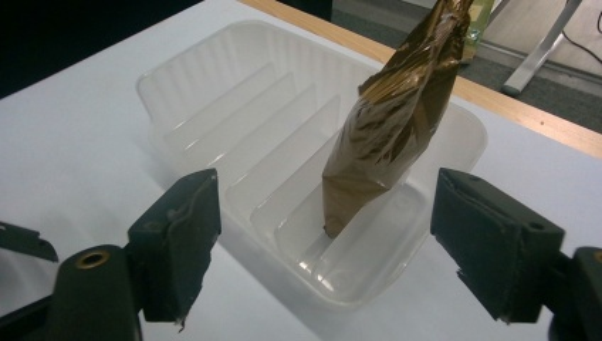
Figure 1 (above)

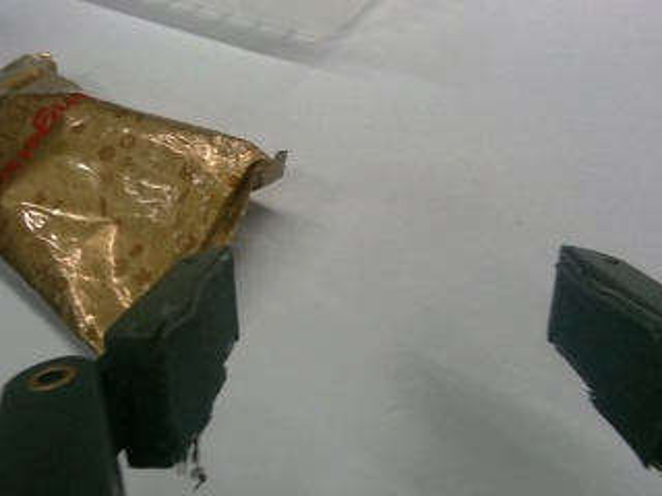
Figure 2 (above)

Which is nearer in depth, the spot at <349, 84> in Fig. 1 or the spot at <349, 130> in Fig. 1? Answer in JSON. {"value": "spot at <349, 130> in Fig. 1"}
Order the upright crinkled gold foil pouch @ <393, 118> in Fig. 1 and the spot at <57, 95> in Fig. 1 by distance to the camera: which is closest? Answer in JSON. {"value": "upright crinkled gold foil pouch @ <393, 118> in Fig. 1"}
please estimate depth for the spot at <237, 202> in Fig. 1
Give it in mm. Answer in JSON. {"value_mm": 215}
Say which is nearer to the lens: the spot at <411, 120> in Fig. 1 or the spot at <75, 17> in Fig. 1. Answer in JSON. {"value": "spot at <411, 120> in Fig. 1"}
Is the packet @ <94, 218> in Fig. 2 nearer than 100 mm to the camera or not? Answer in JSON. {"value": false}
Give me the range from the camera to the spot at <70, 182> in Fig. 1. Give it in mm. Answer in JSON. {"value_mm": 300}
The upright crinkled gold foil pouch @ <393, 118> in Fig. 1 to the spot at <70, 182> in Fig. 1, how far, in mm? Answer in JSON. {"value_mm": 319}
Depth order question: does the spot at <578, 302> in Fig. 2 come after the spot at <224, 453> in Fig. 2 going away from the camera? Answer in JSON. {"value": false}
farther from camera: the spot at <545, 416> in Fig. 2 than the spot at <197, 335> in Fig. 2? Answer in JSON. {"value": true}
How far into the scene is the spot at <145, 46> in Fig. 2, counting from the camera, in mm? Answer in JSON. {"value_mm": 269}
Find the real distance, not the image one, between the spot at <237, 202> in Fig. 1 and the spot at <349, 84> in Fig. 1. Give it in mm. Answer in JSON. {"value_mm": 129}
